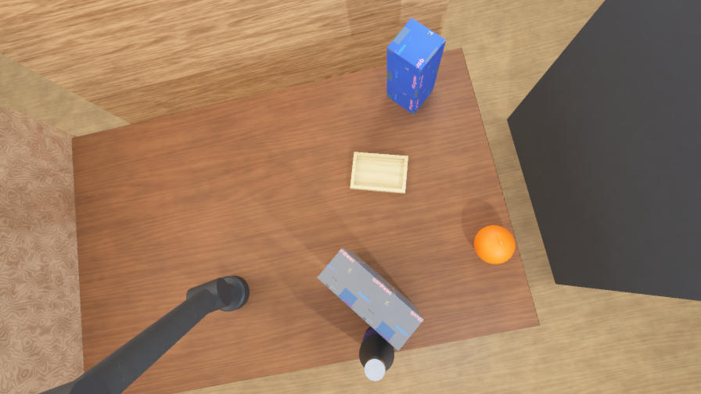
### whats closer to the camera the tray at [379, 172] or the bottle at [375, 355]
bottle

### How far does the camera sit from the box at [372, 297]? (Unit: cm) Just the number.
58.3

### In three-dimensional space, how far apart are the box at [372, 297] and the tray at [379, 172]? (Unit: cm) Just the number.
32.5

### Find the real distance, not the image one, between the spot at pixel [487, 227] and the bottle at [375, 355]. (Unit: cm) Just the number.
33.9

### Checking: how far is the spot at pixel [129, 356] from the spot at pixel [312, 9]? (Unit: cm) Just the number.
76.5

